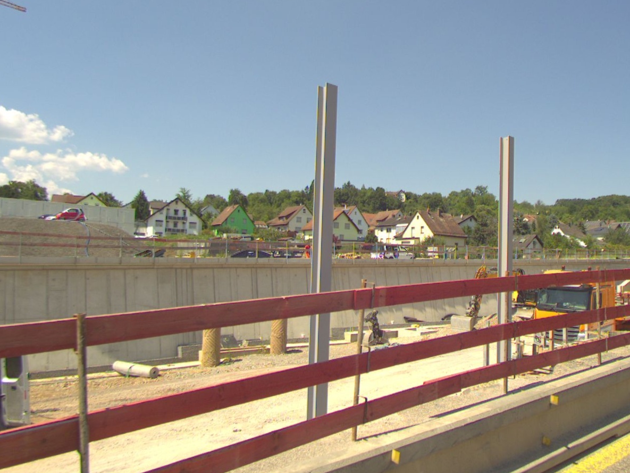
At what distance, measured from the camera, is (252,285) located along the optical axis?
3231 centimetres

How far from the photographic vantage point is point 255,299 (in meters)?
32.3

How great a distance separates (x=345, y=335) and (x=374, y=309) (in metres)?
3.13

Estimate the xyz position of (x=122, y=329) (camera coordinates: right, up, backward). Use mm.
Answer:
(-9549, -4444, -26965)

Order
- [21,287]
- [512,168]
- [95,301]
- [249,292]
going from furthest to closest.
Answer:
[249,292], [95,301], [21,287], [512,168]

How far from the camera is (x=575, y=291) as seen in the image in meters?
22.9

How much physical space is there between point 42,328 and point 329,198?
21414mm

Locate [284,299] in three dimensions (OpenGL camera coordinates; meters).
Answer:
(-1.85, -3.79, -33.28)

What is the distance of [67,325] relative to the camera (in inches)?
998

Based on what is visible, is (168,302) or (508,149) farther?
(168,302)

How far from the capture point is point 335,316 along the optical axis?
3502cm

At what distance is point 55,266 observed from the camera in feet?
83.9

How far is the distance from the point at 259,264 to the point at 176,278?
17.8ft

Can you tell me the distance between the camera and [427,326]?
36640 millimetres

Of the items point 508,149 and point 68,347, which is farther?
point 68,347

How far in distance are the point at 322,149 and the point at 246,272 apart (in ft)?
81.5

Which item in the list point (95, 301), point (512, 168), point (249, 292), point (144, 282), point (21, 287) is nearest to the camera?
point (512, 168)

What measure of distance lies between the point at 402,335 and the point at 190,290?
13851 mm

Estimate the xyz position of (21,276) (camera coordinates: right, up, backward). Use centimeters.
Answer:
(-1317, -175, -2463)

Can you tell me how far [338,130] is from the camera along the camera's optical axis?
7.97m

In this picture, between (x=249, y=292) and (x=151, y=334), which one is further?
(x=249, y=292)

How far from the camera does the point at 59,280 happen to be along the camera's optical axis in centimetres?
2556

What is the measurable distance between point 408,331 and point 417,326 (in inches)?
70.2
